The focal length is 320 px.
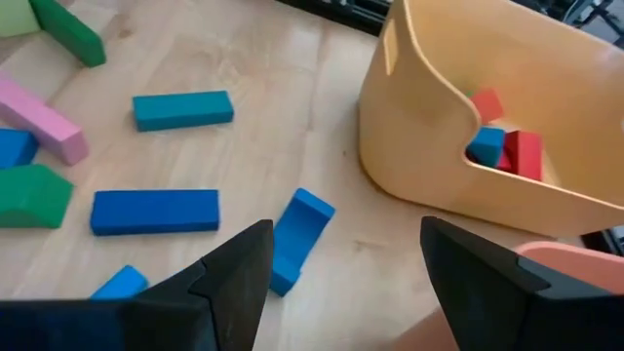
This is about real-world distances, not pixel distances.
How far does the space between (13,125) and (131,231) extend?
10.9 cm

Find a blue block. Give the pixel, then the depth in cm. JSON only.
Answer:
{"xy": [298, 239], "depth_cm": 21.1}

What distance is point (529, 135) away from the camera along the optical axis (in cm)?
30.0

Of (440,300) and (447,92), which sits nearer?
(440,300)

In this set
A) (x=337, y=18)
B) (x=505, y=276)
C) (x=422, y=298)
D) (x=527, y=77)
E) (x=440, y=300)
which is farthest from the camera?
(x=337, y=18)

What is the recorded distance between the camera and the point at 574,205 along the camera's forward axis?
0.773 ft

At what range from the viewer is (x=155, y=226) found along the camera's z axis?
0.189m

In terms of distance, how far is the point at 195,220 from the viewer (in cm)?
19.5

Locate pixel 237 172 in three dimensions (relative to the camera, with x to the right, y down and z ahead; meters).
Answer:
(-0.058, -0.003, 0.240)

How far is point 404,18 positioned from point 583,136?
27.4 centimetres

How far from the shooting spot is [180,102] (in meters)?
0.242

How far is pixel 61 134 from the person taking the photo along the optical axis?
18.8cm

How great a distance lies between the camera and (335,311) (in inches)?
8.02

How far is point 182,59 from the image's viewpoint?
28.9cm

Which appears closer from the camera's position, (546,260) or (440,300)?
(440,300)

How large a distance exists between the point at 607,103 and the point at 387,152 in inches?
10.64

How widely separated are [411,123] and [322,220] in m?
0.087

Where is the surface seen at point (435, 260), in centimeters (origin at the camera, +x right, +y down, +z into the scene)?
(3.4, 2.4, 9.0)
